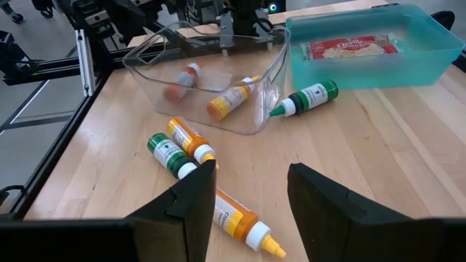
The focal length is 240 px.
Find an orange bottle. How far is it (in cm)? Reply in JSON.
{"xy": [237, 219], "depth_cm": 25.1}
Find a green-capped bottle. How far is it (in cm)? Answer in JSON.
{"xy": [170, 156], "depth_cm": 33.1}
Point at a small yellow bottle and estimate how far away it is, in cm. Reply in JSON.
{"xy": [223, 104], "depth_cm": 34.6}
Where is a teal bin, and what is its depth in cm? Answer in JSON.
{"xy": [392, 71], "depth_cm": 38.3}
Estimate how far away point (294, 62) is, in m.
0.396
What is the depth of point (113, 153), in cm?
39.5
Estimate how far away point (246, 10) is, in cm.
51.9
